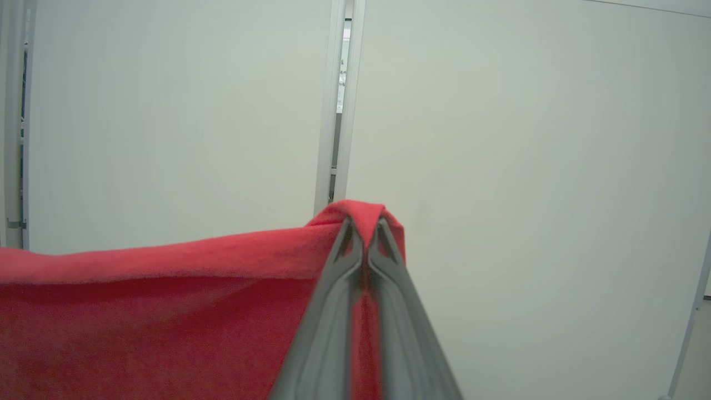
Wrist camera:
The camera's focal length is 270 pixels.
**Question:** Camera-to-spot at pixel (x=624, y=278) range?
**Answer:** 67.4 cm

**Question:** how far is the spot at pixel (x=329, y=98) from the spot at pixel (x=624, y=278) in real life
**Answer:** 89.0 cm

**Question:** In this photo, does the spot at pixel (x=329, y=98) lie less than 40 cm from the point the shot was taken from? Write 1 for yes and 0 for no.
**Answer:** 0

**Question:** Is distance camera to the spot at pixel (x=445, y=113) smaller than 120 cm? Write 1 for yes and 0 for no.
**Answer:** 1

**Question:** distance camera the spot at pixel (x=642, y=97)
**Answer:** 66.4 cm

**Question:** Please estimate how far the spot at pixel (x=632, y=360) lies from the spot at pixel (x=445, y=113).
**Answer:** 80.6 cm

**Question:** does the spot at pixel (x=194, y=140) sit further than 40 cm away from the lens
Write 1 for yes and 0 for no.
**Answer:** 1

